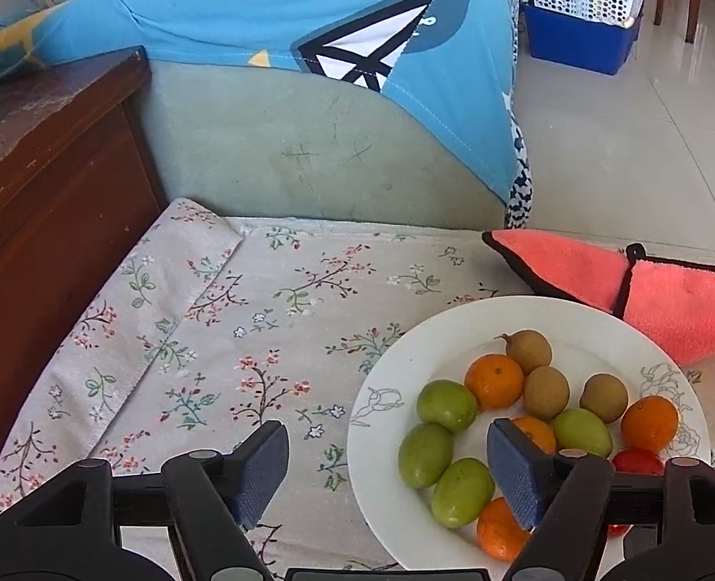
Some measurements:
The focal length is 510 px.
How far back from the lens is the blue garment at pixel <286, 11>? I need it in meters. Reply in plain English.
The blue garment at pixel <286, 11> lies at roughly 0.331 meters from the camera.
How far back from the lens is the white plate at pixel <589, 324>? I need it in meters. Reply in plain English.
The white plate at pixel <589, 324> lies at roughly 0.308 meters from the camera.
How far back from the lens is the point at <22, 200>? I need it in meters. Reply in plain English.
The point at <22, 200> lies at roughly 0.286 meters from the camera.
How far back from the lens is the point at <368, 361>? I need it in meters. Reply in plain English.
The point at <368, 361> lies at roughly 0.333 meters from the camera.
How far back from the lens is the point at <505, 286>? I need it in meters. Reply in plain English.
The point at <505, 286> lies at roughly 0.367 meters from the camera.
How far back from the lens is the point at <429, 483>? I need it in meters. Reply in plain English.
The point at <429, 483> lies at roughly 0.243 meters from the camera.
